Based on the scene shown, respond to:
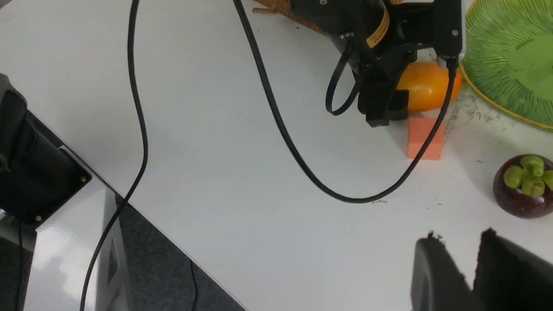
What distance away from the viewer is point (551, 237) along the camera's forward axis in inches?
16.39

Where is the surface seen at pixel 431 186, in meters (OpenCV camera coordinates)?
(0.172, 0.035, 0.472)

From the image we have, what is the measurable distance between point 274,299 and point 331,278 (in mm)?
64

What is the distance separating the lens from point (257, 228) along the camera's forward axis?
0.49 metres

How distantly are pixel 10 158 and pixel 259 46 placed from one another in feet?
1.17

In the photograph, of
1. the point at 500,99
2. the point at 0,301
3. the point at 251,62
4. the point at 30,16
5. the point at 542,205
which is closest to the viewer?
the point at 542,205

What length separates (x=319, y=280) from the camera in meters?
0.45

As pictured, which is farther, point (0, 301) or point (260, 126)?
point (0, 301)

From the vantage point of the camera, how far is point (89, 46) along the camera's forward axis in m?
0.74

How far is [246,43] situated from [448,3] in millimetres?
340

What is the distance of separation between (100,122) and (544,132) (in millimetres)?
582

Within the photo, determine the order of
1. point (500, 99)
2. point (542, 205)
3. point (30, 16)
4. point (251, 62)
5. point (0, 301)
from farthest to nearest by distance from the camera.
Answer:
point (0, 301), point (30, 16), point (251, 62), point (500, 99), point (542, 205)

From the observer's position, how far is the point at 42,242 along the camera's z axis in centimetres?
56.2

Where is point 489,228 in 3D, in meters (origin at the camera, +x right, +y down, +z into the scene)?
(0.219, 0.076, 0.434)

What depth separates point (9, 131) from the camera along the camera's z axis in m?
0.48

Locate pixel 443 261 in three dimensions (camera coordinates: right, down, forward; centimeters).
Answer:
(3.7, 2.4, 9.4)

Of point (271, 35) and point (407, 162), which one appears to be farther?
point (271, 35)

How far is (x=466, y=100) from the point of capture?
0.52 m

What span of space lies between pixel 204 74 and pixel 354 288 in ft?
1.25

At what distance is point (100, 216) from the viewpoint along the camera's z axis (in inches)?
22.34

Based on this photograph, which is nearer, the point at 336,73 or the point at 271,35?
the point at 336,73

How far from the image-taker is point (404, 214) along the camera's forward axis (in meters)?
0.46

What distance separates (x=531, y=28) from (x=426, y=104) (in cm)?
20.1
